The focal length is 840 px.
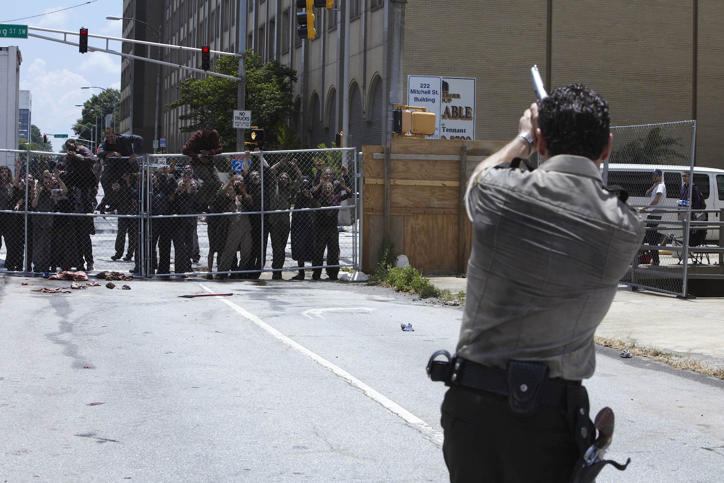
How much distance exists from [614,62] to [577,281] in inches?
1308

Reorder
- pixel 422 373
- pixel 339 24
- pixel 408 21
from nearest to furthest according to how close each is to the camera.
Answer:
pixel 422 373 → pixel 408 21 → pixel 339 24

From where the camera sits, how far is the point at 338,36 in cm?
3850

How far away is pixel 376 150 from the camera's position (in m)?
15.9

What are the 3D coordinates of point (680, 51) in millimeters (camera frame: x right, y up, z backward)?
(12992, 7748, -34219)

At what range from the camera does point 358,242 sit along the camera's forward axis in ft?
52.4

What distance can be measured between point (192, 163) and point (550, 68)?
69.1 feet

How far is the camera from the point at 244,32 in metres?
27.9

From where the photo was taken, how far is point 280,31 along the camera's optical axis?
48.2 m

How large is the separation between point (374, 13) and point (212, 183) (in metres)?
21.2

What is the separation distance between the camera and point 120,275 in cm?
1489

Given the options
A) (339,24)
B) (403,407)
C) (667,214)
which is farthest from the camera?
(339,24)

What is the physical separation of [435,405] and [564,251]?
410 centimetres

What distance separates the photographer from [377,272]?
15.5 meters

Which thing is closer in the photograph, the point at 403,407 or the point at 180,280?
the point at 403,407

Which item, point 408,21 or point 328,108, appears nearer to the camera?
point 408,21

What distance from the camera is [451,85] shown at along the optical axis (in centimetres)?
1791

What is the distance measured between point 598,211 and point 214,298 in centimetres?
1063

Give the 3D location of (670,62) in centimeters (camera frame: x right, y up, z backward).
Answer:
(1258, 731, -3419)

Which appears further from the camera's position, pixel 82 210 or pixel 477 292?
pixel 82 210

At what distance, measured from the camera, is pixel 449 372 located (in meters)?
2.67

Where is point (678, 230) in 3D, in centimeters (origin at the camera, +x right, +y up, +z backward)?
(574, 21, -1520)

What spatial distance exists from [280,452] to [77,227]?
36.9 feet
